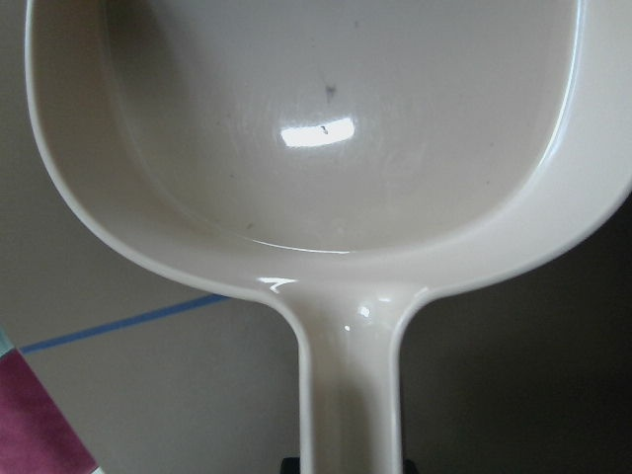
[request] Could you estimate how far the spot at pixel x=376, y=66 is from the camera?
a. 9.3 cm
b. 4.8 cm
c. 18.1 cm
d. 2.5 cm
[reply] c. 18.1 cm
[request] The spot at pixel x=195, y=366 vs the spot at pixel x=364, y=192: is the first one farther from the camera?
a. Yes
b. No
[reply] a. Yes
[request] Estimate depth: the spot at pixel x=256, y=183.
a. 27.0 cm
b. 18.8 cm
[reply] b. 18.8 cm
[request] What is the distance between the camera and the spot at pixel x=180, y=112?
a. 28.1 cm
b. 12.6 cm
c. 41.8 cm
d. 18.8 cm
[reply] d. 18.8 cm
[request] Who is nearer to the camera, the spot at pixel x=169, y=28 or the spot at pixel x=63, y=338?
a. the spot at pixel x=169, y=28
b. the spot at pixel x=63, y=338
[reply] a. the spot at pixel x=169, y=28
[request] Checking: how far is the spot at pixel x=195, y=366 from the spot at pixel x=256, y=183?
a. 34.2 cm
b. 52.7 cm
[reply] a. 34.2 cm
